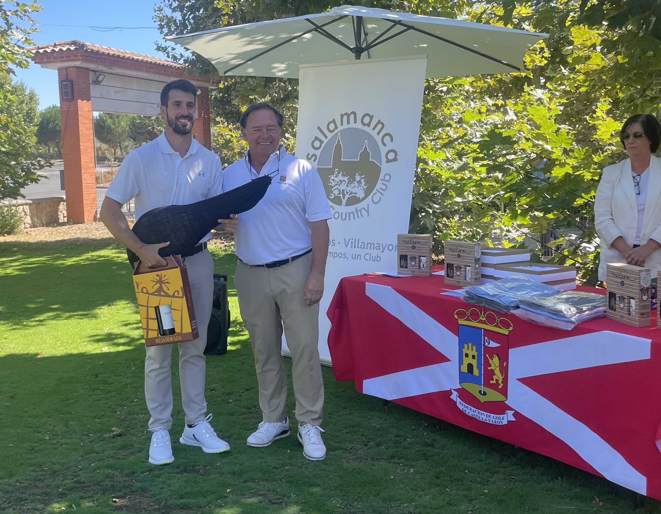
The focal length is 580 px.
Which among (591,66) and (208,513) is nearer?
(208,513)

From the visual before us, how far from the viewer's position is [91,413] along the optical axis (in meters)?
3.84

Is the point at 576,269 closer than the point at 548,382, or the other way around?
the point at 548,382

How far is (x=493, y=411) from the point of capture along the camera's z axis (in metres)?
3.06

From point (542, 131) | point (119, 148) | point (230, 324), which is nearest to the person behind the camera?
point (542, 131)

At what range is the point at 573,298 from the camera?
9.41 feet

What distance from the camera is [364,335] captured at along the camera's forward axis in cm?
379

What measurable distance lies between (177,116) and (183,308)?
3.29ft

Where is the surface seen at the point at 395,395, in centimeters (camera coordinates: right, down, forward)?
(41, 87, 365)

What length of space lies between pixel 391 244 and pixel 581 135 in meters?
2.60

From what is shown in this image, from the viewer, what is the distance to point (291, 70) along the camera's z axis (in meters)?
5.43

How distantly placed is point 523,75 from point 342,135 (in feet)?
12.0

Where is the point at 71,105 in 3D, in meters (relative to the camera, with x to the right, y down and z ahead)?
(-6.52, -3.82, 14.57)

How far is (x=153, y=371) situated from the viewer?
124 inches

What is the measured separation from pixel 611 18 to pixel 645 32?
0.92 ft

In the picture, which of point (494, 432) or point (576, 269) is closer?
point (494, 432)

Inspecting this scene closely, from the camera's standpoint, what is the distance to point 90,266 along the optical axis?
1001cm

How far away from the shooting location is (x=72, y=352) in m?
5.29

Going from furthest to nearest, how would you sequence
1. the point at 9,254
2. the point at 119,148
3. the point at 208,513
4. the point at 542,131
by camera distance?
the point at 119,148, the point at 9,254, the point at 542,131, the point at 208,513

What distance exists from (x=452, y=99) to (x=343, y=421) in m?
4.59

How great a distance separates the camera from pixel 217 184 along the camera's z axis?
321cm

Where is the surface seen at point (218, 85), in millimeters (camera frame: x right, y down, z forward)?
(-3064, -4675, 15766)

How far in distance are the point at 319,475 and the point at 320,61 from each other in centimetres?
375
